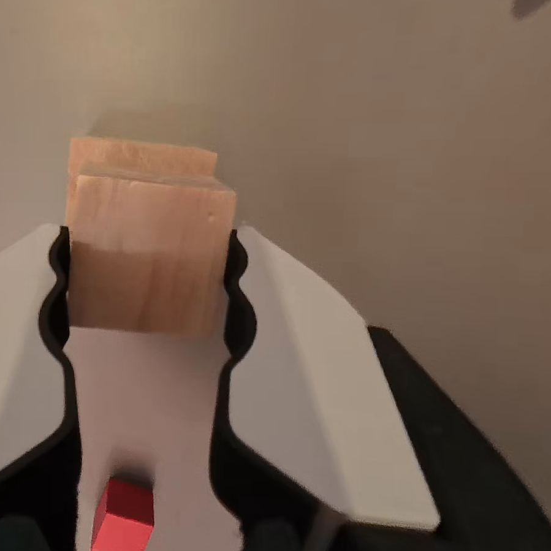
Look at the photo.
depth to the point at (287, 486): 3 inches
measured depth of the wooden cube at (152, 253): 5 inches
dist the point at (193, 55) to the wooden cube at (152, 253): 5 inches
